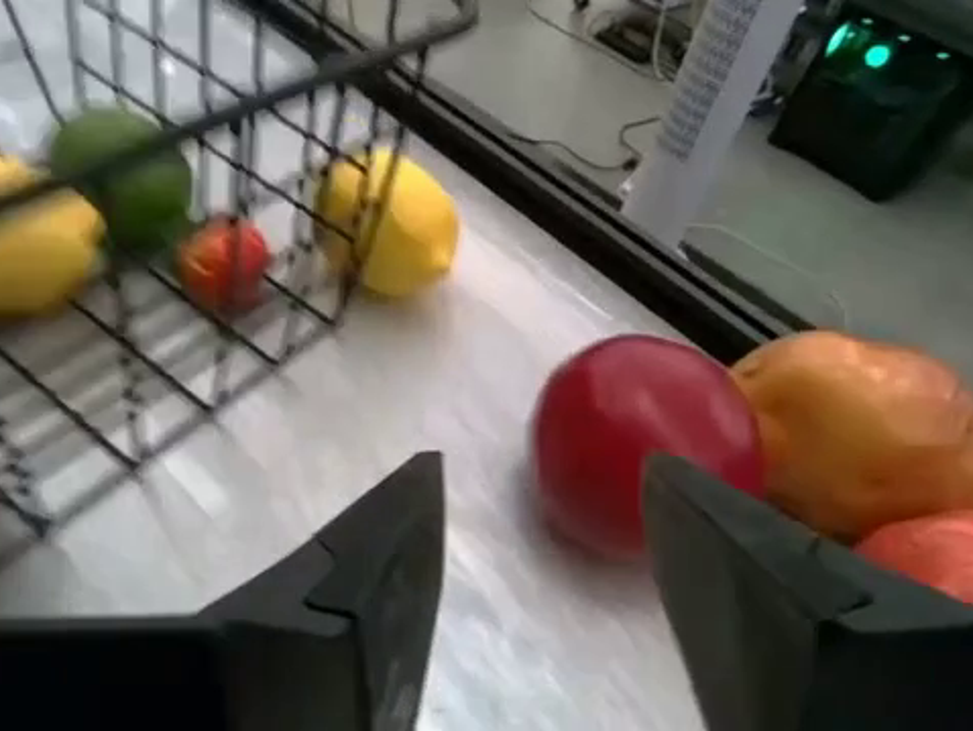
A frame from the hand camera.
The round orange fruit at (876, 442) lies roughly 0.145 meters from the fingertips.
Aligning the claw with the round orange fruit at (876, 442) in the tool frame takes 0.111 meters to the right and 0.036 meters down.
